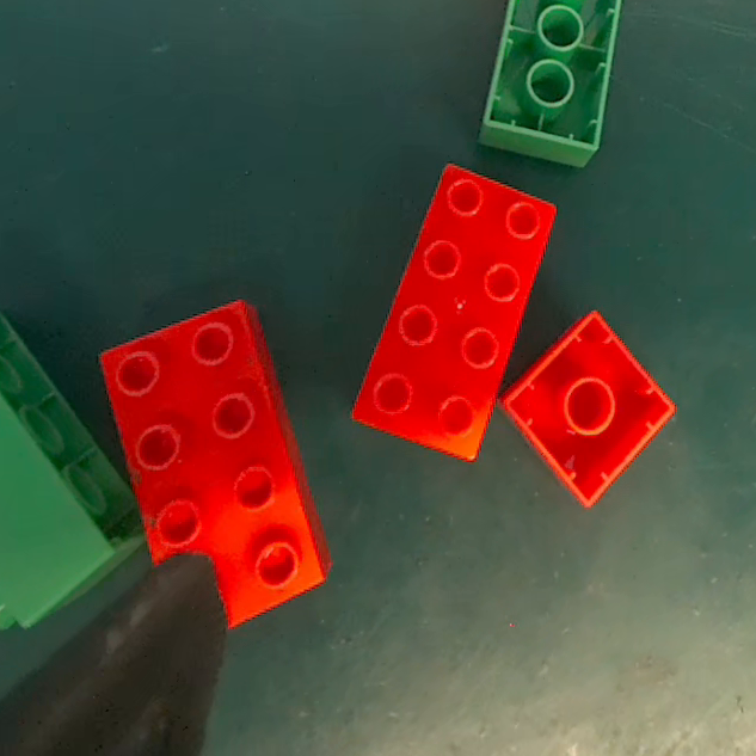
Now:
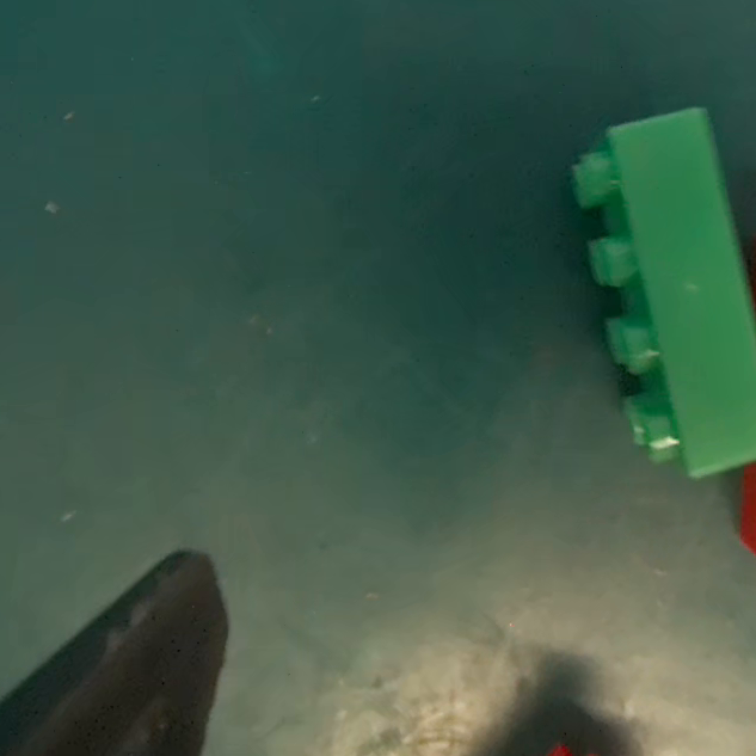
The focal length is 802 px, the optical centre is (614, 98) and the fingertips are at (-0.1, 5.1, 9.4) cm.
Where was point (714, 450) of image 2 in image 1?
[38, 597]
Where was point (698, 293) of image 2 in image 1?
out of view
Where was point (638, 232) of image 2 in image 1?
out of view
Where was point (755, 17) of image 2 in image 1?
[58, 165]
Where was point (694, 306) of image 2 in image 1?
out of view
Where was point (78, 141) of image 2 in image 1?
out of view
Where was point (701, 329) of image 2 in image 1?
out of view
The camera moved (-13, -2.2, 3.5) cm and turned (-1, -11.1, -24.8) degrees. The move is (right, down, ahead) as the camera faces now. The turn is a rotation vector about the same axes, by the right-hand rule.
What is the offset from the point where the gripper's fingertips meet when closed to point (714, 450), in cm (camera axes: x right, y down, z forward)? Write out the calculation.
Same point in image 1: (38, 597)
Lens distortion: small
Corrected for the turn = (38, 597) rotated by (1, 11.1, 24.8) degrees = (120, 300)
Shift in x = 120 - 714 = -594 px
Pixels from centre = 120 - 614 = -494 px
Depth = (focal length * move right - pixels from centre * move ahead) / shift = (802 * (-13) - (-494) * 3.5) / (-594) = (-10426 - (-1729)) / (-594) = -8697 / (-594) = 14.6 cm
Right of the camera ~ 1.8 cm
Down from the camera ~ 6.0 cm
Offset = (right, down, depth) - fingertips = (1.8, 6.0, 14.6) - (-0.1, 5.1, 9.4) = (1.9, 0.9, 5.2) cm
Between the fingers? no
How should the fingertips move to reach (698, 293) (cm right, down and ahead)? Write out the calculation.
Same point in image 1: out of view, so can't triangulate
Estimated depth ~ 15.6 cm
Right of the camera ~ 1.6 cm
Down from the camera ~ 3.5 cm
Offset = (right, down, depth) - fingertips = (1.6, 3.5, 15.6) - (-0.1, 5.1, 9.4) = (1.7, -1.6, 6.2) cm
Between the fingers? no
